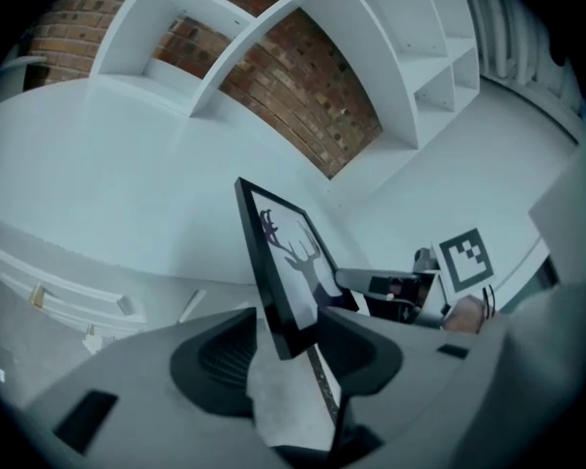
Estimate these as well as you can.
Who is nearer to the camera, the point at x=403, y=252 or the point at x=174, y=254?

the point at x=174, y=254

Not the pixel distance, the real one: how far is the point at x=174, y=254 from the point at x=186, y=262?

about 1.1cm

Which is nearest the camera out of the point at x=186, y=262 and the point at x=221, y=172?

the point at x=186, y=262

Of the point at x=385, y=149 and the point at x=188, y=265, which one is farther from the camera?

the point at x=385, y=149

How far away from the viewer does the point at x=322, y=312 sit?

about 9.9cm

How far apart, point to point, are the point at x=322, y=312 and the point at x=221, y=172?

about 21.9cm

